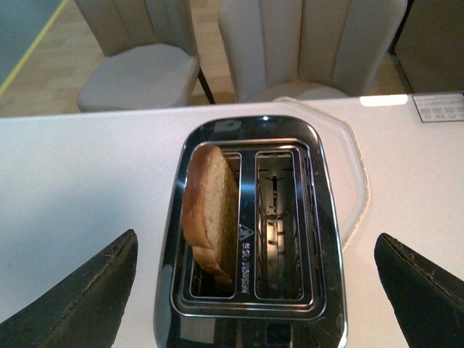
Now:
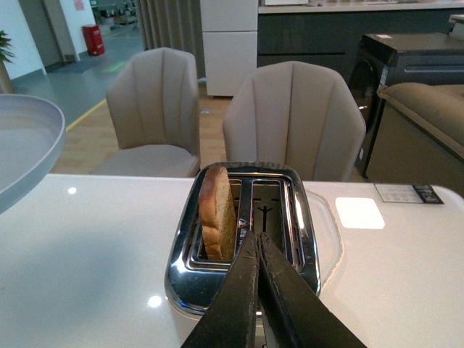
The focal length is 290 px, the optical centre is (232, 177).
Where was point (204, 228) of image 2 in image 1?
[195, 248]
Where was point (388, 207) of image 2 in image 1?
[429, 130]
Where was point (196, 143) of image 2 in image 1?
[190, 40]
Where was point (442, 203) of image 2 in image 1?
out of view
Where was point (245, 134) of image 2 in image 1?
[248, 29]
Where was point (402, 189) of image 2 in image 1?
[448, 101]
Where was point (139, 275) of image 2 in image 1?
[143, 241]
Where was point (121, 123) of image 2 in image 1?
[99, 24]
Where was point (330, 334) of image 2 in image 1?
on the gripper
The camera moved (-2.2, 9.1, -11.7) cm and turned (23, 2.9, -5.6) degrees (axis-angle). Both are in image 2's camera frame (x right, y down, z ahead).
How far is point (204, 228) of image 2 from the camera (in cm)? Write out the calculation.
Same point in image 1: (195, 248)
Lens distortion: small
Corrected for the turn = (195, 248) rotated by (-23, -2.9, 5.6) degrees = (156, 389)
Shift in y = 389 − 228 = 161 px
Pixels from centre = 389 − 177 = 212 px
Depth = (focal length × move down − pixels from centre × move ahead) ÷ shift = (290 × 9.1 − 212 × (-11.7)) ÷ 161 = (2639 − (-2480.4)) ÷ 161 = 5119.4 ÷ 161 = 31.8 cm
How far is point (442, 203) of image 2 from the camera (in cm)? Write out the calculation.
Same point in image 1: out of view, so can't triangulate
Depth ≈ 65.2 cm
